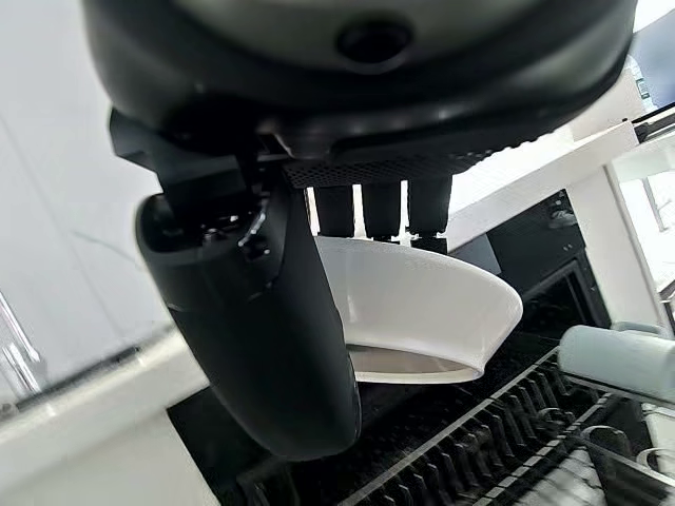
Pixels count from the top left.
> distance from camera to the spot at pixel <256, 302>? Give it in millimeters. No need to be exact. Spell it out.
Sixty millimetres
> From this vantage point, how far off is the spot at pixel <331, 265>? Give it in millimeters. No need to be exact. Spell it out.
One hundred fourteen millimetres
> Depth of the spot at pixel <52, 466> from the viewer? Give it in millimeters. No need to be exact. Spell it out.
Two hundred fifty-nine millimetres
